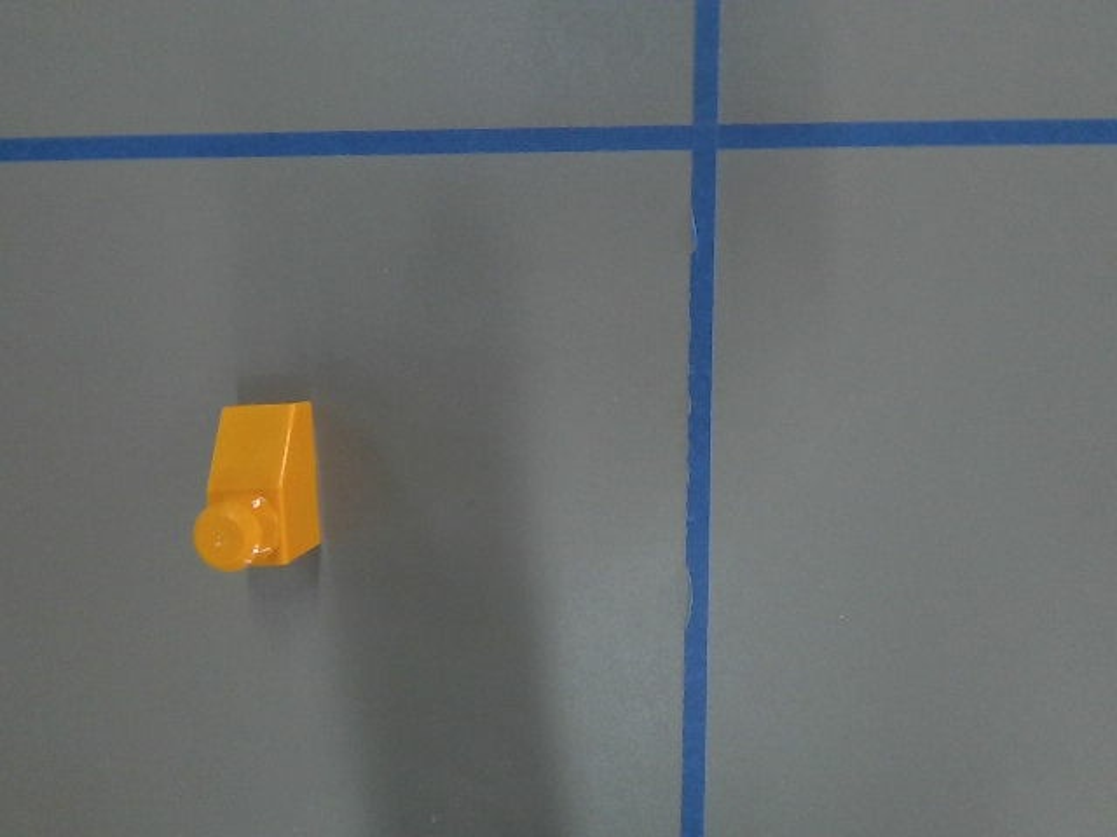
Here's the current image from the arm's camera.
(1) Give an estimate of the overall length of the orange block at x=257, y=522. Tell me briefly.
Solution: Maybe 0.067 m.
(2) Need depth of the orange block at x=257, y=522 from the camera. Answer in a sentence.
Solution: That's 0.302 m.
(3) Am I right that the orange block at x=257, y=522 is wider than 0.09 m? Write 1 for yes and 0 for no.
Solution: 0
